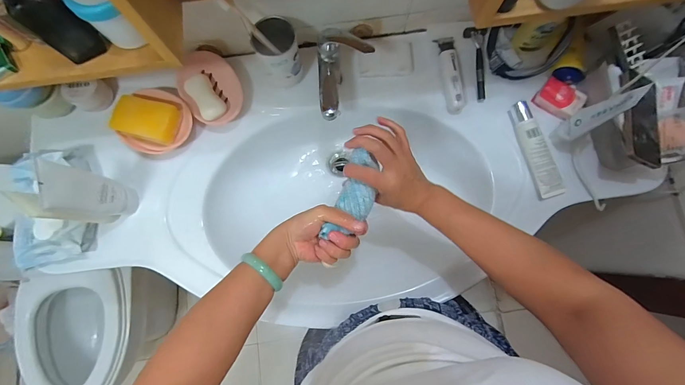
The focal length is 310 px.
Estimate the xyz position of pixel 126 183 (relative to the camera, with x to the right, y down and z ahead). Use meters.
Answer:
(-0.408, -0.016, 0.591)

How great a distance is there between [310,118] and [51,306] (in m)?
1.103

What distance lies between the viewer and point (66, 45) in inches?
16.29

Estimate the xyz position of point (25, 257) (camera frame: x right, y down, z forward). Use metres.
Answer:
(-0.547, 0.112, 0.539)

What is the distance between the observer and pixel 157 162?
602 millimetres

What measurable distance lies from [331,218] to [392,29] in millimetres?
438

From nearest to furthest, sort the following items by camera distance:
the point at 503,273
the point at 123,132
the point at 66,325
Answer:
1. the point at 503,273
2. the point at 123,132
3. the point at 66,325

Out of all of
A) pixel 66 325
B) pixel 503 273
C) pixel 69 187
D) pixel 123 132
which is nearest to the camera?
pixel 503 273

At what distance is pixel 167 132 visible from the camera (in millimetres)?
566

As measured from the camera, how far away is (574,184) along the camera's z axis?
22.79 inches

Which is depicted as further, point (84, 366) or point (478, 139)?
point (84, 366)

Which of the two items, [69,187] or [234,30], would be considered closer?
[69,187]

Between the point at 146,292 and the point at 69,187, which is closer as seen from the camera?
the point at 69,187

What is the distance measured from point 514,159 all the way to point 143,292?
1.254 m

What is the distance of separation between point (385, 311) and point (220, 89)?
0.495 m

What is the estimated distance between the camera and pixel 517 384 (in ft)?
0.732

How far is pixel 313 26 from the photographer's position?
585 millimetres

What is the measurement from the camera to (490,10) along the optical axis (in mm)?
427

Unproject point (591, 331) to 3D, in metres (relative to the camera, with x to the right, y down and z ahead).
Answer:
(0.235, 0.132, 0.295)

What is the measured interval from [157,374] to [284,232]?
0.643ft

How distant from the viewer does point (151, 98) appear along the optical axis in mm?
572

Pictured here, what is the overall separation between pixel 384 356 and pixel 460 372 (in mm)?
90

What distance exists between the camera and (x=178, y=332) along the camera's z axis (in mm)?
329
